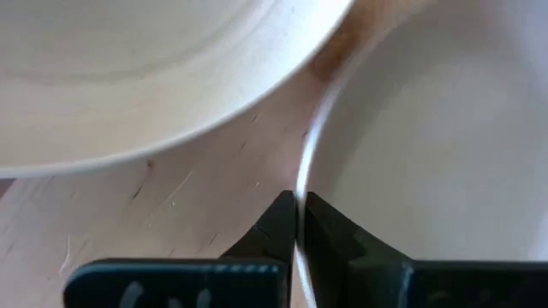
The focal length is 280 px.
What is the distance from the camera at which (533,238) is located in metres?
0.159

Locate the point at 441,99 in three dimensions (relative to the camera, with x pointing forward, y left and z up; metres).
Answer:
(0.131, -0.079, 0.027)

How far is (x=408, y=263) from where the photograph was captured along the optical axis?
0.122 ft

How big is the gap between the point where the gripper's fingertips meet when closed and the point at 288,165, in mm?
18

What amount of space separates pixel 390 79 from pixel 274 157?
0.202 feet

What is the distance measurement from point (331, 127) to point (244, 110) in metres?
0.048

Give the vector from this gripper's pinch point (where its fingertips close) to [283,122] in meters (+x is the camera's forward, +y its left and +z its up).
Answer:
(0.004, 0.007, 0.033)

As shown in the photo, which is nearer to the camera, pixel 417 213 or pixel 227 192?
pixel 227 192

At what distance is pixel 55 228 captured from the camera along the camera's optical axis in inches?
3.63

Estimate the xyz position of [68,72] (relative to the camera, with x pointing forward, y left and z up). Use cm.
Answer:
(8.4, 6.3, 2.6)

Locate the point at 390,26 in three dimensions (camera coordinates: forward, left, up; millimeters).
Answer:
(113, -47, 53)

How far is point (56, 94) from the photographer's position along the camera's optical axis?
8.0 cm

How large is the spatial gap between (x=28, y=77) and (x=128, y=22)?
3.3 centimetres

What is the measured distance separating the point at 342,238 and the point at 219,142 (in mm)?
60

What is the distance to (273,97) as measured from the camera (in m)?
0.111

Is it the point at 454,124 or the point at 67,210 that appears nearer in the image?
the point at 67,210

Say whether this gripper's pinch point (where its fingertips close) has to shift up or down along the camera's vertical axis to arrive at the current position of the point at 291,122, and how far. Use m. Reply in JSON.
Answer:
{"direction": "up", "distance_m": 0.033}

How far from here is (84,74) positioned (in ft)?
0.278

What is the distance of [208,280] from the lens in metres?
0.035

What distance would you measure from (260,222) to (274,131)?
46mm

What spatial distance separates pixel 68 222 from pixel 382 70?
133mm

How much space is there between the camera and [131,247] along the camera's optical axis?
101 mm

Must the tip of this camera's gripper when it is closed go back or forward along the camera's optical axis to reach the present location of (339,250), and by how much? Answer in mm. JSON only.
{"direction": "back", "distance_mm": 47}

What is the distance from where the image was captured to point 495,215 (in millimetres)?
151

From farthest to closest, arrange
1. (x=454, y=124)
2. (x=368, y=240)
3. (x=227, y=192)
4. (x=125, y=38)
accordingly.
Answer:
(x=454, y=124), (x=227, y=192), (x=125, y=38), (x=368, y=240)

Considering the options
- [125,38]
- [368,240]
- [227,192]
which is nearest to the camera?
[368,240]

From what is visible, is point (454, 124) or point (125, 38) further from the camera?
point (454, 124)
